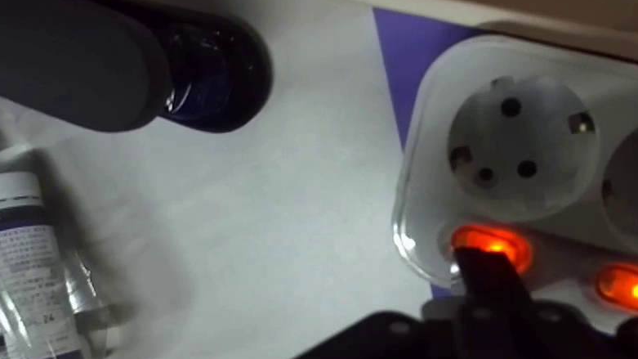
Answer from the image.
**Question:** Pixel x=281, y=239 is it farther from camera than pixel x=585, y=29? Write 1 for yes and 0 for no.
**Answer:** 1

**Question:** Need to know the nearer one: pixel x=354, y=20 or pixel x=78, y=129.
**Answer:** pixel x=354, y=20

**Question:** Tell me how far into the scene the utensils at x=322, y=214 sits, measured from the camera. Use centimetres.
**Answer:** not in this picture

